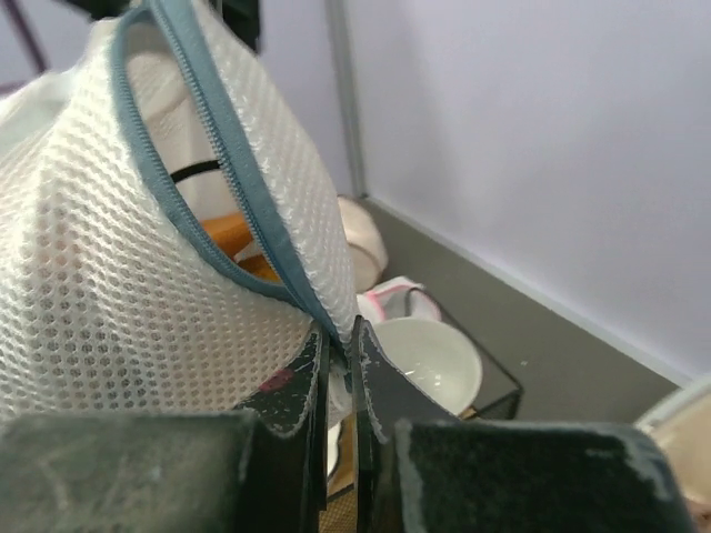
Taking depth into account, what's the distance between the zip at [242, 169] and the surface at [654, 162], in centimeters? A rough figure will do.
approx. 57 centimeters
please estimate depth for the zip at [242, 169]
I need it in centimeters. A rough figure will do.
approx. 11 centimeters
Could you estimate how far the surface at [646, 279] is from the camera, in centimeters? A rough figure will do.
approx. 59 centimeters
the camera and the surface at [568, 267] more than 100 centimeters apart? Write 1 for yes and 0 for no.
0
